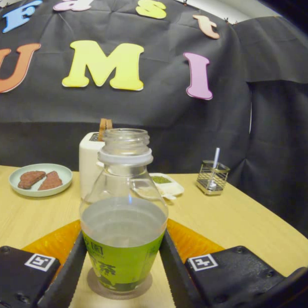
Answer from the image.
Question: how far is point x=238, y=158 from point x=169, y=212 in real life
Measure in cm. Leave out the unit.
Answer: 71.5

Question: Distance from camera: which is greater, point x=135, y=220 or point x=238, y=158?
Answer: point x=238, y=158

Question: Depth of point x=169, y=212 from the viewer (cm)? Leave out the unit.
Answer: 36.2

